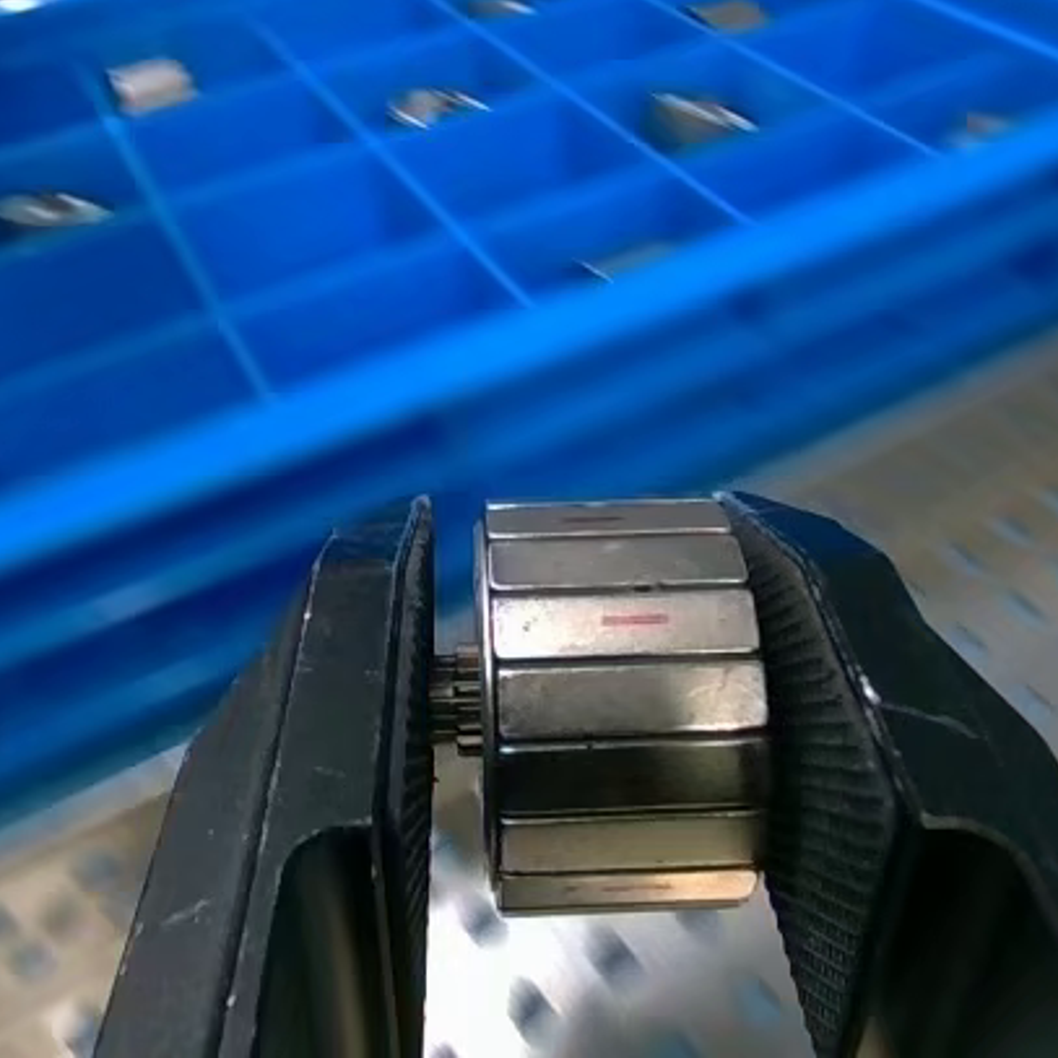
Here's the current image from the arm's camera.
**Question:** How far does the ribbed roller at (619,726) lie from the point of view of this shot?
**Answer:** 7.6 cm

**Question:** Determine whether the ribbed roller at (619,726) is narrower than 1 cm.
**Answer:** no

